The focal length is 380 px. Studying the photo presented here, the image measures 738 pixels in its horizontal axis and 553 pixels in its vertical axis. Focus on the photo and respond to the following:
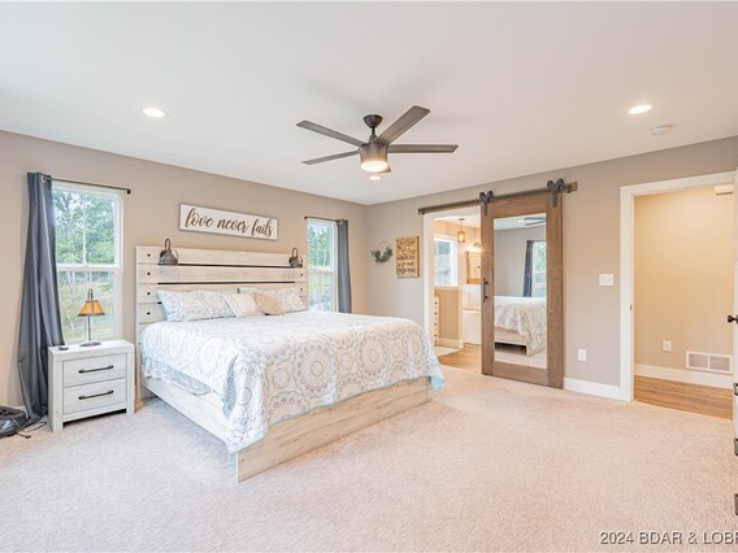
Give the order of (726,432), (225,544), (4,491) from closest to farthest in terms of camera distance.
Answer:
(225,544) < (4,491) < (726,432)

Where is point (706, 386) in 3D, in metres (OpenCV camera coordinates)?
(3.76, 1.23, 4.25)

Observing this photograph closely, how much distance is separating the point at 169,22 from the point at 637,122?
10.7ft

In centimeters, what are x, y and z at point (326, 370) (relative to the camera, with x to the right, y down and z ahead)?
(-31, 68, 276)

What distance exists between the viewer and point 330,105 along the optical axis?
105 inches

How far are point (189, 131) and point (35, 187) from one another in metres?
1.41

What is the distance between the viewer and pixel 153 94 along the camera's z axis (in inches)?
98.5

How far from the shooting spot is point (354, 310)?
618 cm

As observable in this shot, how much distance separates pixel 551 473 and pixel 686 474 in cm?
83

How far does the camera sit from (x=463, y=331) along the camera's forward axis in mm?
6591

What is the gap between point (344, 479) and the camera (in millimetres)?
2324

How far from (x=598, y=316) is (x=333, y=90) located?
348cm

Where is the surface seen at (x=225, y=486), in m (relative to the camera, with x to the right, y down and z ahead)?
(-0.85, 1.24, 2.26)

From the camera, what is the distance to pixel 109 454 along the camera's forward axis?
8.61ft

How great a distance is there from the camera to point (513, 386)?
433 centimetres

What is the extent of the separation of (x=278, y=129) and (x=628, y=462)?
3.50 meters

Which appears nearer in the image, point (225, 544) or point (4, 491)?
point (225, 544)

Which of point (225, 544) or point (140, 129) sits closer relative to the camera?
point (225, 544)

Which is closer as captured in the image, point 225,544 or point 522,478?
point 225,544

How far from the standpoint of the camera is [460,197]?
5.17m

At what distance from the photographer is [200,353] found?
109 inches

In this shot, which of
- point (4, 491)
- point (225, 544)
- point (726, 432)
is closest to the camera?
point (225, 544)

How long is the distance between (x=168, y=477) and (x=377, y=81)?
2.76 m
